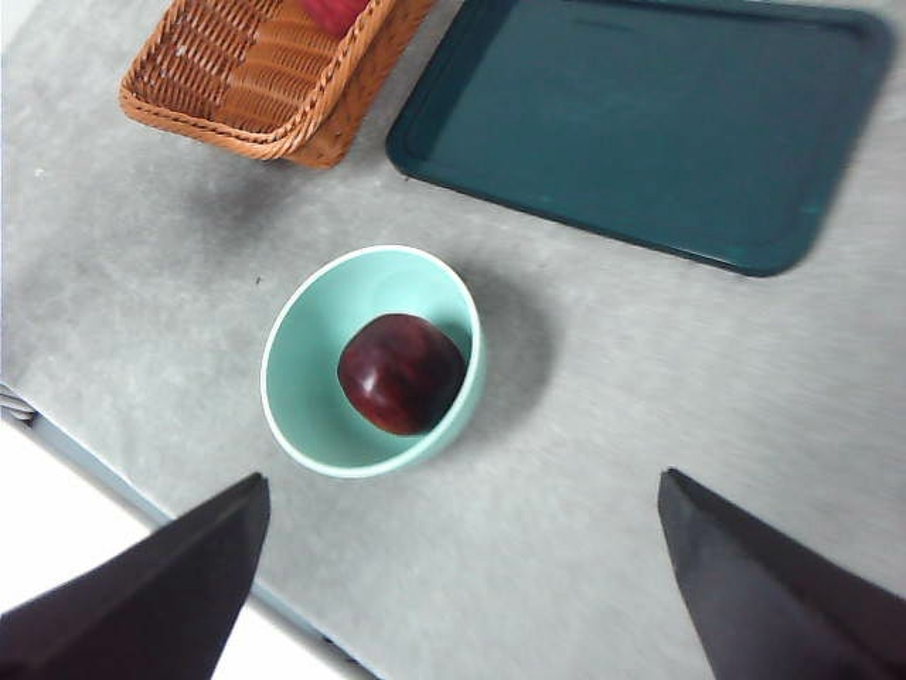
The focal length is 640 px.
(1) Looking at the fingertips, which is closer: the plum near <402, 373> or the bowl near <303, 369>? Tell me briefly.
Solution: The plum, it's closer.
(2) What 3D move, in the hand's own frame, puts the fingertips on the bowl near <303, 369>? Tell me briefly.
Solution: Go 3.5 inches left, 2.7 inches down and 8.4 inches forward.
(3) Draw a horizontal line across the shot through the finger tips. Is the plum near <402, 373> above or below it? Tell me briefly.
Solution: The plum near <402, 373> appears above the finger tips in the shot.
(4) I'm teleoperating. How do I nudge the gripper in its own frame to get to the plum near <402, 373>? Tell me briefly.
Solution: It's 1.2 inches left, 2.1 inches down and 6.8 inches forward.
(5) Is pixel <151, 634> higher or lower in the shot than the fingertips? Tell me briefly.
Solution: In the shot, pixel <151, 634> appears lower than the fingertips.
